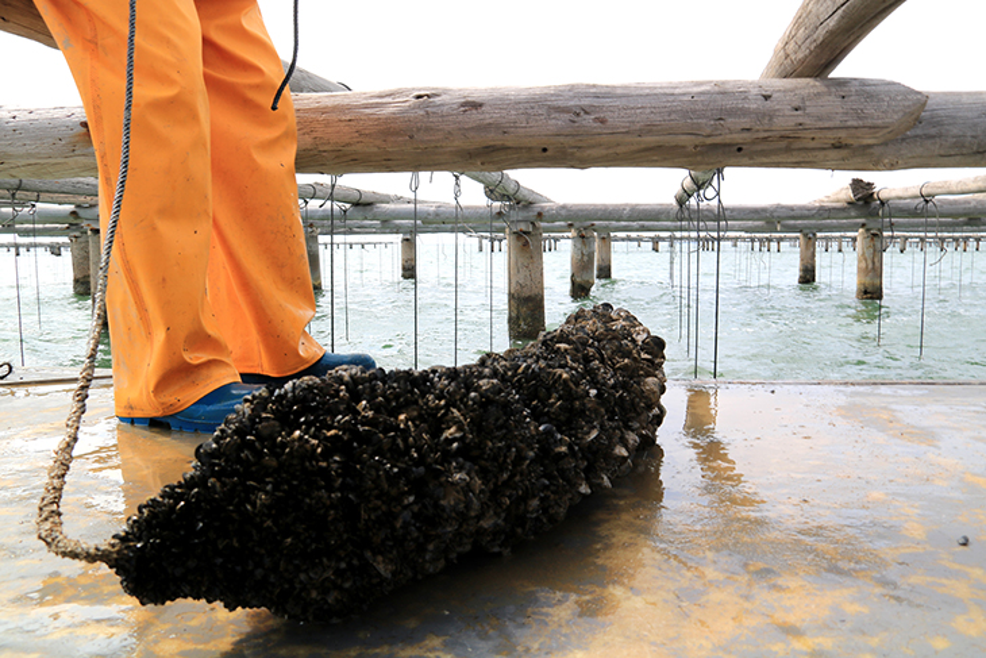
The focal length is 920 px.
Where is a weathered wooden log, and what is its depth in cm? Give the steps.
Location: (593, 123)
Opposite edges: (301, 134), (923, 107)
Size in pixels = √((923 − 301)² + (134 − 107)²) = 623 px
Actual size ≈ 150.9 cm
Distance from the camera = focal length × actual size / size in pixels = 920 × 150.9 / 623 = 222.8 cm
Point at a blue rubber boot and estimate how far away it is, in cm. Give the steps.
Location: (203, 410)
Opposite edges: (122, 420), (262, 387)
Size in pixels = √((262 − 122)² + (420 − 387)²) = 144 px
Actual size ≈ 24.5 cm
Distance from the camera = focal length × actual size / size in pixels = 920 × 24.5 / 144 = 156.5 cm
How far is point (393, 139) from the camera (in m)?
2.25
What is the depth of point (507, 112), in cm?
222.7
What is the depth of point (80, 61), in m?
1.47
